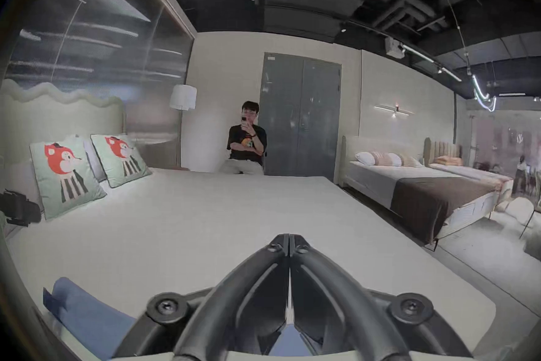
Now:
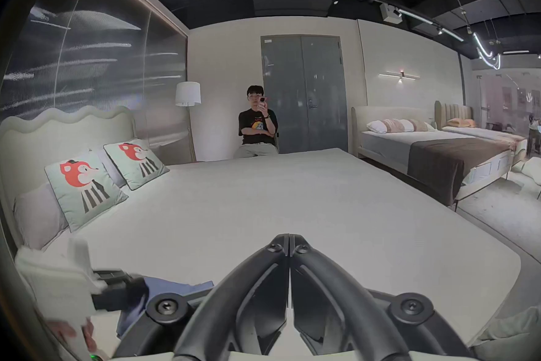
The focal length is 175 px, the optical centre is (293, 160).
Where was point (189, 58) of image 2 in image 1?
[191, 61]
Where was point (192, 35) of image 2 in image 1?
[199, 39]
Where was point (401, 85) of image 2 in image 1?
[394, 119]
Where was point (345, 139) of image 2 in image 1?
[332, 167]
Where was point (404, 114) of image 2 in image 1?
[394, 148]
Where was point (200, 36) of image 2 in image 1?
[206, 40]
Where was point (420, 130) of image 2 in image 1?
[408, 165]
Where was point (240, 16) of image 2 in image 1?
[249, 28]
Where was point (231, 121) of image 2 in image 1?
[221, 132]
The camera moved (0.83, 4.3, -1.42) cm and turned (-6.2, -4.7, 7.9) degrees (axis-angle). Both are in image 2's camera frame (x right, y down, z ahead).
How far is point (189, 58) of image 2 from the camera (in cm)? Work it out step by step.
Same point in image 1: (191, 61)
Lens distortion: too large to triangulate
Estimated depth ≈ 244.8 cm
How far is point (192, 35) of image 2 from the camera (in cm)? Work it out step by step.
Same point in image 1: (199, 39)
Lens distortion: too large to triangulate
Estimated depth ≈ 235.0 cm
